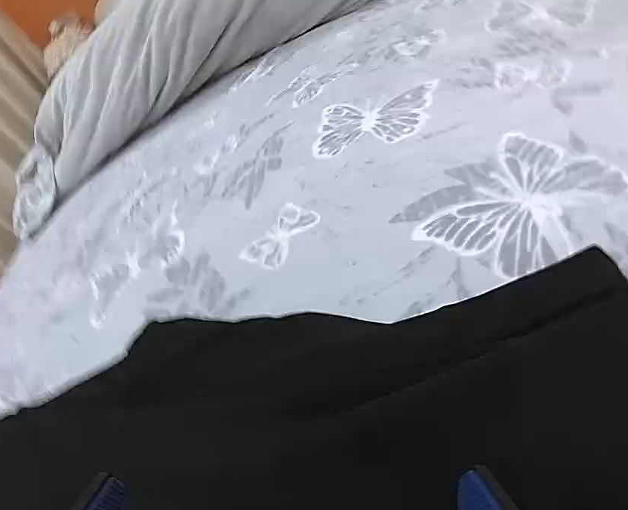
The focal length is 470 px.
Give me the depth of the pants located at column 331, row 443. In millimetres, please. I'd estimate 210 mm.
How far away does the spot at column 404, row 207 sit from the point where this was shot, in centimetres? 33.9 cm, roughly.
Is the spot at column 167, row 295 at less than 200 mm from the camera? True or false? False.
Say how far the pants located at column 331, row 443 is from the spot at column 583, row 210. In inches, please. 8.0 in or so.
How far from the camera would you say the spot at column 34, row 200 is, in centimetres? I'd estimate 94.5 cm.
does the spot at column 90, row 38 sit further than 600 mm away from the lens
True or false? True.
